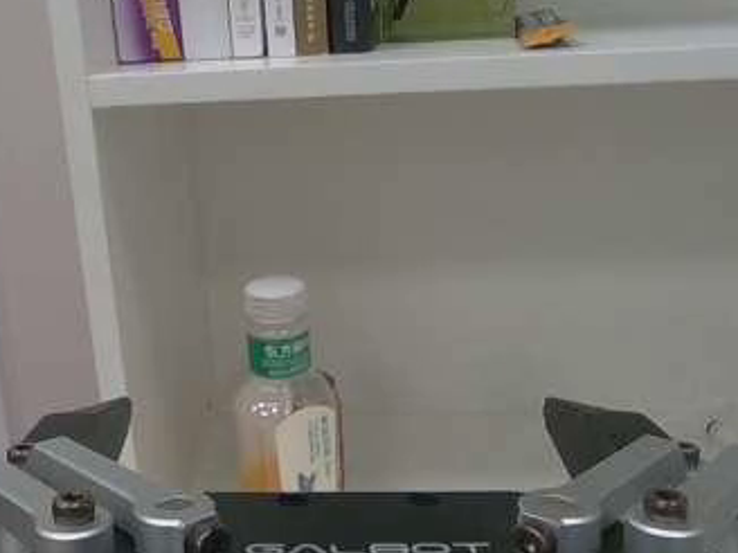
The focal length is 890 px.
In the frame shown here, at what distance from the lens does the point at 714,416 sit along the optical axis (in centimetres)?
79.3

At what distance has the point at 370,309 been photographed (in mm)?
789

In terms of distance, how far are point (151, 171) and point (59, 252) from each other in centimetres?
21.5

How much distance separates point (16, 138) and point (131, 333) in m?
0.287

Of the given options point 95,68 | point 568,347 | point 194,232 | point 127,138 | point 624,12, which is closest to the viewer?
point 95,68

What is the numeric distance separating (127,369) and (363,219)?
275 mm

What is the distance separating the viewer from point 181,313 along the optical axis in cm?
69.9

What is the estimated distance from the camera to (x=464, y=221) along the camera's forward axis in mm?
760

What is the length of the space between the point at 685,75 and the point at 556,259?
0.301 metres

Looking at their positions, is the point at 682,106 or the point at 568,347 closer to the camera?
the point at 682,106

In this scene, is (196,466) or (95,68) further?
(196,466)

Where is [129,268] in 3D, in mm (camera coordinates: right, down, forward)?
(-155, -5, 564)

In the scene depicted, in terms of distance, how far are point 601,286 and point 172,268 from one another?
36.3 centimetres

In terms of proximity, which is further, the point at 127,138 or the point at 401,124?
the point at 401,124

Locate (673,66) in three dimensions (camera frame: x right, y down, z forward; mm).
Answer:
(162, -113, 482)

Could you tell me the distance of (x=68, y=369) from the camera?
825 mm

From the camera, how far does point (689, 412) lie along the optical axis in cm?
80.4

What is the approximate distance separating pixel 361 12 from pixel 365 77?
0.062 metres

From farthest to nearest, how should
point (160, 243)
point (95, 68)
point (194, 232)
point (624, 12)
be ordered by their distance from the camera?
point (194, 232)
point (624, 12)
point (160, 243)
point (95, 68)

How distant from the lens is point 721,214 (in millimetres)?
752

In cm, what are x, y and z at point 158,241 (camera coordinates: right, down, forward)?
(-15.2, -2.5, 63.2)

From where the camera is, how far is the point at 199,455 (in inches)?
29.65

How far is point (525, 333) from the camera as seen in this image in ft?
2.600
